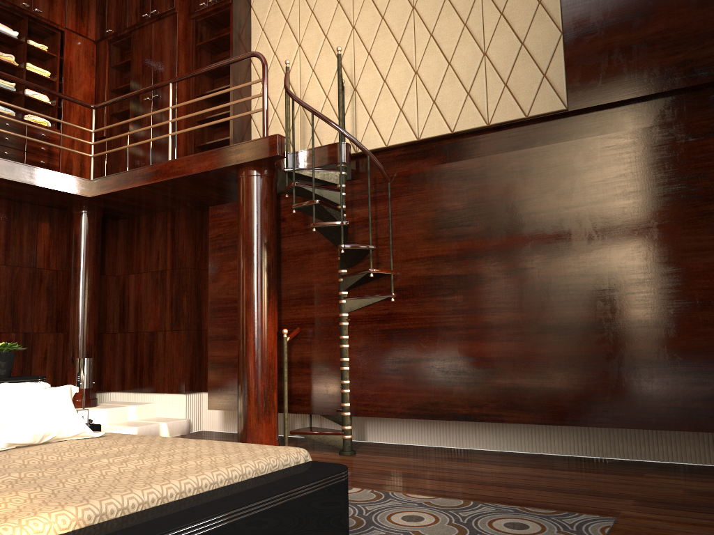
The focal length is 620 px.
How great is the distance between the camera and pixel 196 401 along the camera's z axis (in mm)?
6060

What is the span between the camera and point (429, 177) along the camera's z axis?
4435 mm

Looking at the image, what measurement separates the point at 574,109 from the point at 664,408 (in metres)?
2.22

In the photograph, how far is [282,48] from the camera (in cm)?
601

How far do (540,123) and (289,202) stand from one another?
81.2 inches

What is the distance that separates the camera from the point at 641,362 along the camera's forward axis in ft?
11.8

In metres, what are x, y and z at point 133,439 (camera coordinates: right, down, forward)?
(-1.05, 0.81, 2.91)

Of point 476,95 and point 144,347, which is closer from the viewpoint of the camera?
point 476,95

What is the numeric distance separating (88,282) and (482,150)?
12.6ft

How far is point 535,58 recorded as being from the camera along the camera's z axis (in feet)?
15.4

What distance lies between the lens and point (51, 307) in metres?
5.95

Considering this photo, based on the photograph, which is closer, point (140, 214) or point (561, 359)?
point (561, 359)

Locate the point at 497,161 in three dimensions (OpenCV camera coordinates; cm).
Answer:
(95, -72, 418)

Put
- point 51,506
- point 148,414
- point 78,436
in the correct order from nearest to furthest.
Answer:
point 51,506 → point 78,436 → point 148,414

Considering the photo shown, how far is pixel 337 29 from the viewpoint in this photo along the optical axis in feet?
18.7

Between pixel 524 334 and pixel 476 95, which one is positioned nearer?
pixel 524 334

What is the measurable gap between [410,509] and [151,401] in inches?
155

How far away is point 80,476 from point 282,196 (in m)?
3.37

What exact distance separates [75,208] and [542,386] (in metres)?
4.57

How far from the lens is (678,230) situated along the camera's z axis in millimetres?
3576

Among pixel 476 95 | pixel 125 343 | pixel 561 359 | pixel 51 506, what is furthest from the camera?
pixel 125 343

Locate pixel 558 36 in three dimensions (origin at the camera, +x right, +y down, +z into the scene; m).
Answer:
(1.51, -1.73, 4.62)

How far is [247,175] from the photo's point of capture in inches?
190
